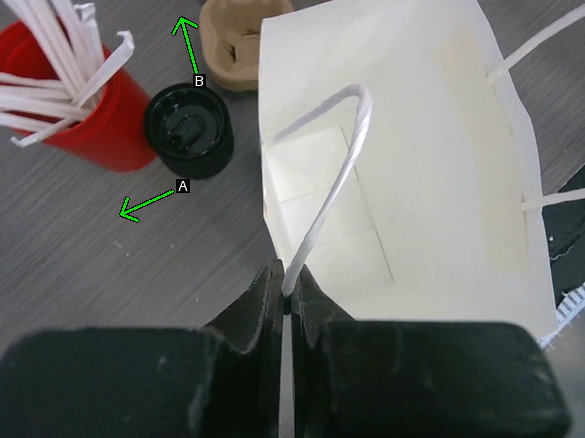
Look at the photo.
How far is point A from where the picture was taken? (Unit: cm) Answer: 44.2 centimetres
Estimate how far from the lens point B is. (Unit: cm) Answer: 45.7 centimetres
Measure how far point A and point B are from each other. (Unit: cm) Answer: 26.1 centimetres
